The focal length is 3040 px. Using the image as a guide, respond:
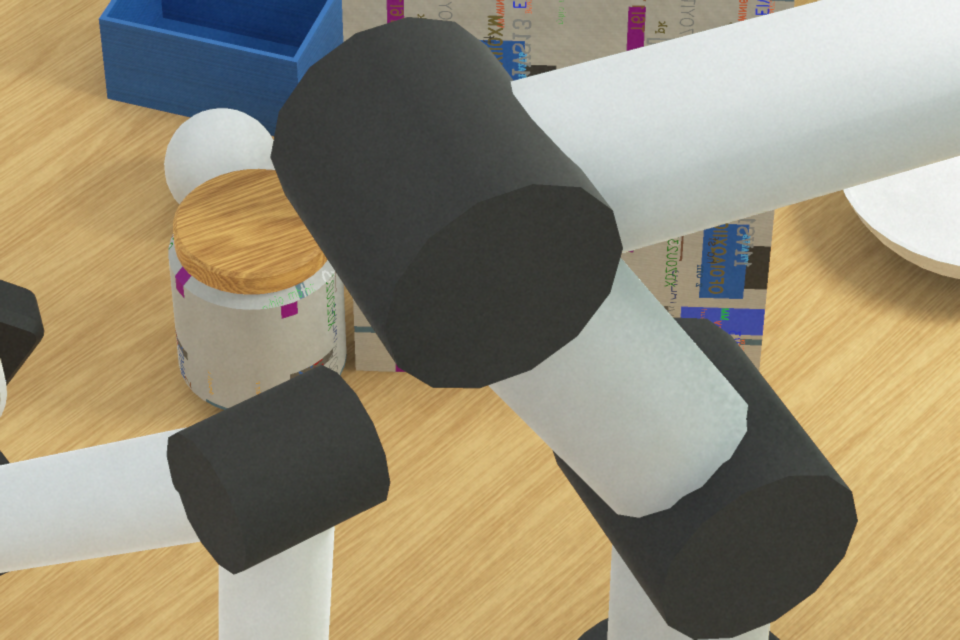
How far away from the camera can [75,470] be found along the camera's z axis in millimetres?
1106

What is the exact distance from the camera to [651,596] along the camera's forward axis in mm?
1256

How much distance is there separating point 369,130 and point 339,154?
0.01 metres

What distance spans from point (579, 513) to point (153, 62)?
38.8cm

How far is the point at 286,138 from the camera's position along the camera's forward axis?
1.11 meters

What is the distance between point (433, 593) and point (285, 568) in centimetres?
43.0

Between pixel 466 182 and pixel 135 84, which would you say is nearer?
pixel 466 182

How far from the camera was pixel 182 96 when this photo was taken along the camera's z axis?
1.72m

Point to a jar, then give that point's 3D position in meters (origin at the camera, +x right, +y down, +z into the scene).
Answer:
[250,290], at (-0.113, -0.015, 1.500)

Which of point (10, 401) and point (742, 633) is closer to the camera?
point (742, 633)

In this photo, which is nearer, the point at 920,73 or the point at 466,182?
the point at 466,182

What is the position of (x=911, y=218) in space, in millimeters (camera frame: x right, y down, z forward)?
(237, -56, 1667)

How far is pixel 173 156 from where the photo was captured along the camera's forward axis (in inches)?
64.44

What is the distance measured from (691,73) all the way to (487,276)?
116mm

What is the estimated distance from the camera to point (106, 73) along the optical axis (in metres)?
1.73

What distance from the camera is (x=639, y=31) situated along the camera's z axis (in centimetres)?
142.0

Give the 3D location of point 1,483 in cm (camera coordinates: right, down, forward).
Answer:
(-18.0, 6.1, 114.3)

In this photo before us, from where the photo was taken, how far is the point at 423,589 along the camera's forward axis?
148.2cm
